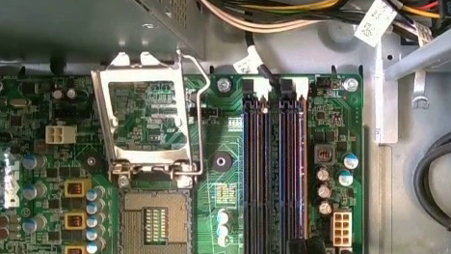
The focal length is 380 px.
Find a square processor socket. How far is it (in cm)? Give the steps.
Location: (156, 217)
Edge pixels: (119, 226), (191, 226)
Span in pixels = 191 - 119 = 72 px
True span ≈ 4.0 cm
Distance = focal length · true span / span in pixels = 380 · 4.0 / 72 = 21.1 cm
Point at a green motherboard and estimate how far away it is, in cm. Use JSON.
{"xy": [77, 251], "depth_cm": 21.0}
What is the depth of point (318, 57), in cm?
22.7
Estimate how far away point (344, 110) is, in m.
0.22
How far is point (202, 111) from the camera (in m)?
0.21
